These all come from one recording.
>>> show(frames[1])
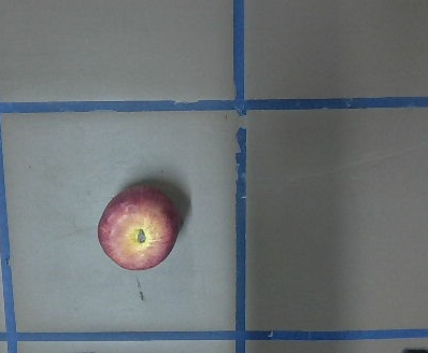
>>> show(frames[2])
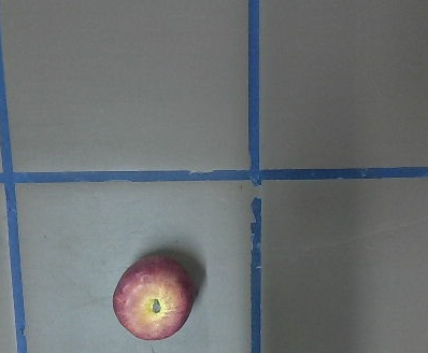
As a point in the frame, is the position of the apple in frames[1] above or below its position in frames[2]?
above
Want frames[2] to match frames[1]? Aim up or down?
down
